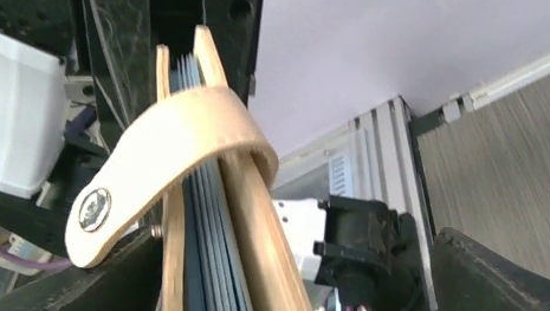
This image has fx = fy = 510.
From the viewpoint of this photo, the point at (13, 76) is 12.8 inches away.
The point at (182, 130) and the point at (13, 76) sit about 10.4 inches from each other.
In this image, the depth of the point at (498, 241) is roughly 20.0 inches.
